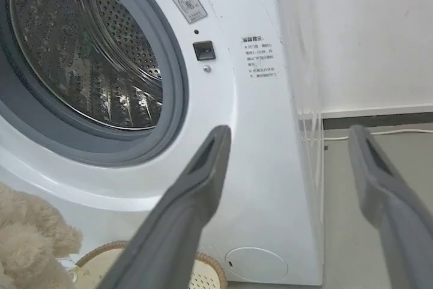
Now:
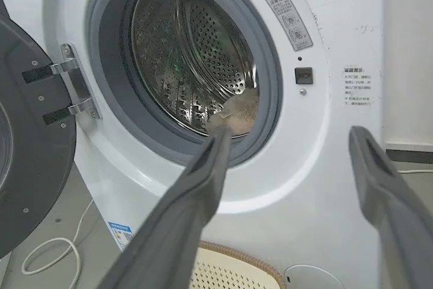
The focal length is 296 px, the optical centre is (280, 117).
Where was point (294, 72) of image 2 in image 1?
[193, 47]
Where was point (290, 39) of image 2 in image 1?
[182, 10]
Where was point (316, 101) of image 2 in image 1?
[222, 78]
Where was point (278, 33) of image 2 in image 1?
[167, 5]
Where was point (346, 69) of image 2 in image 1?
[244, 39]
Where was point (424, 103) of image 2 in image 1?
[355, 69]
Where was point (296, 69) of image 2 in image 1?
[195, 44]
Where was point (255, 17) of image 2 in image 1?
out of view
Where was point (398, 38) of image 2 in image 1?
[322, 5]
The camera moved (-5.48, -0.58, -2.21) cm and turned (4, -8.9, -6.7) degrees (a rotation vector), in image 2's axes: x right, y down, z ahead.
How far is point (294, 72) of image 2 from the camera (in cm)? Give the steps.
In image 1: (193, 47)
Lens distortion: small
Without the rotation = (193, 47) rotated by (-4, 8.9, 6.7) degrees = (249, 64)
Disparity in x = 249 - 294 = -45 px
Pixels from centre = 249 - 280 = -31 px
Depth = (focal length * move right - pixels from centre * move ahead) / disparity = (296 * (-5.48) - (-31) * (-2.21)) / (-45) = (-1622.08 - 68.51) / (-45) = -1690.59 / (-45) = 37.6 cm
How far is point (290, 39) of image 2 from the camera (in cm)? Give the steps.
In image 1: (182, 10)
Lens distortion: small
Without the rotation = (182, 10) rotated by (-4, 8.9, 6.7) degrees = (243, 29)
Disparity in x = 243 - 290 = -47 px
Pixels from centre = 243 - 280 = -37 px
Depth = (focal length * move right - pixels from centre * move ahead) / disparity = (296 * (-5.48) - (-37) * (-2.21)) / (-47) = (-1622.08 - 81.77) / (-47) = -1703.85 / (-47) = 36.3 cm
